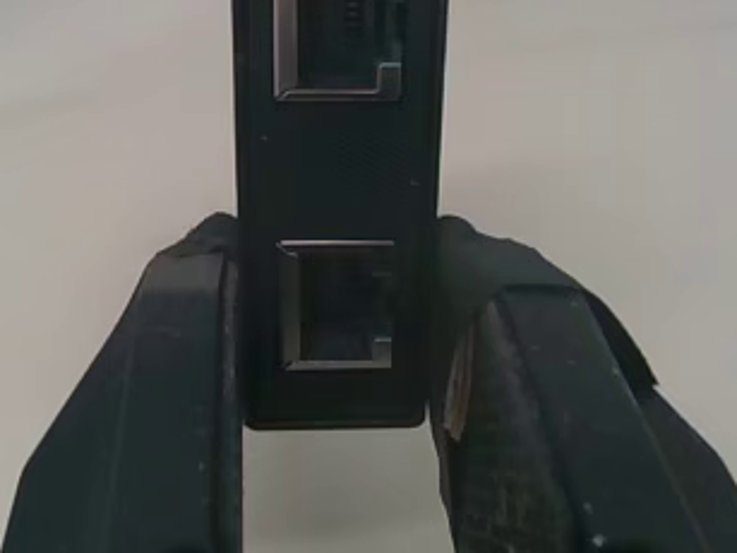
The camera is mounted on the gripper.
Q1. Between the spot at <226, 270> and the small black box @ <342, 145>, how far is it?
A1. They're about 1.6 cm apart.

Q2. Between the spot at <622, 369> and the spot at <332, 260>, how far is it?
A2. They're about 2.9 cm apart.

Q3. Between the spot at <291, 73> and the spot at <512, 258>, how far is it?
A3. They're about 2.6 cm apart.

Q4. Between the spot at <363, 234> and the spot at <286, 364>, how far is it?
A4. They're about 1.5 cm apart.

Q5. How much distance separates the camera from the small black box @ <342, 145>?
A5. I'd say 8.8 cm.

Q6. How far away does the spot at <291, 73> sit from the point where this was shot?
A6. About 8.6 cm.

